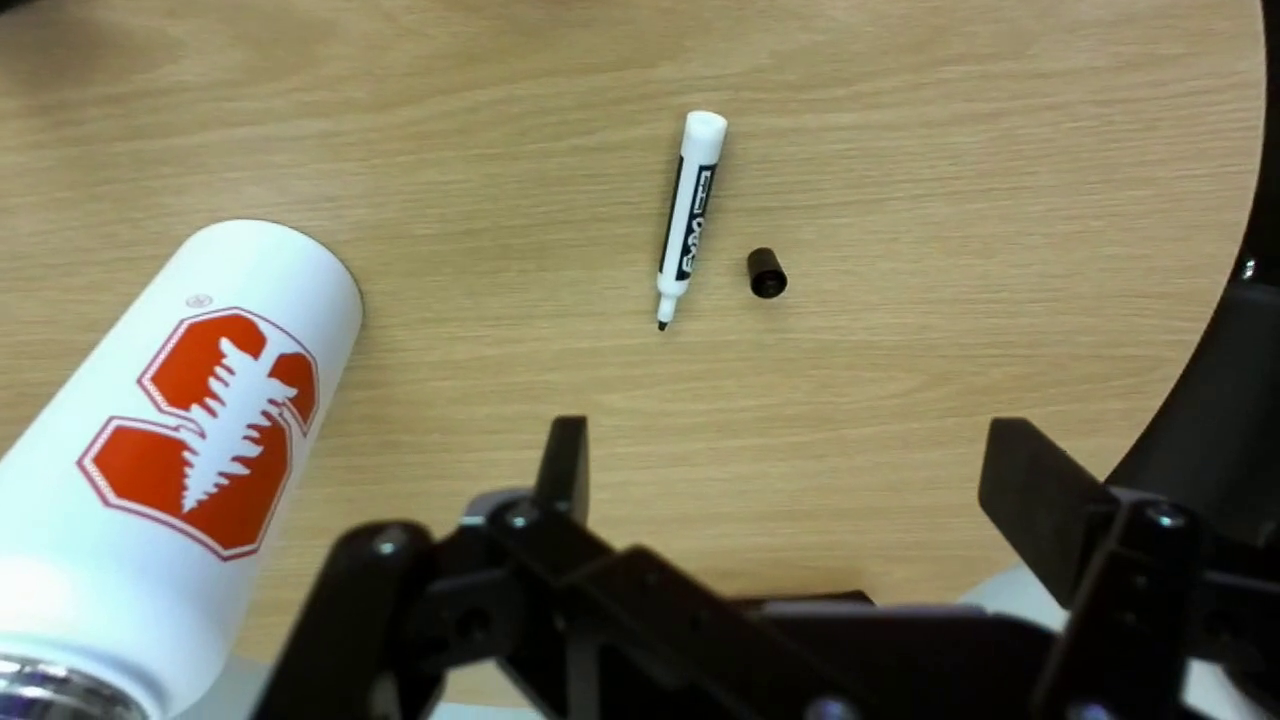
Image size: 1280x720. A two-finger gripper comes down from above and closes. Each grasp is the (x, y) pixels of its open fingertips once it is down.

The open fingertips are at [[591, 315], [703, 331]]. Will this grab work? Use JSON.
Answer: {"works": false, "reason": "slips"}

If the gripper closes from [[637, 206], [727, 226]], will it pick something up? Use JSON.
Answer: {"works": true}

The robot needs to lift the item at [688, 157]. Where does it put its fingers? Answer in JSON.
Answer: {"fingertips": [[642, 224], [716, 233]]}

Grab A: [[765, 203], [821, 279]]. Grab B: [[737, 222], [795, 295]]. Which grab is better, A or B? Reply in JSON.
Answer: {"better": "B", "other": "slips"}

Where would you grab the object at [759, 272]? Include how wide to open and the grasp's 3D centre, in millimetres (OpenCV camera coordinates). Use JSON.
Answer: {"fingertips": [[725, 277], [799, 250]], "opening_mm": 40, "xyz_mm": [60, -51, 380]}

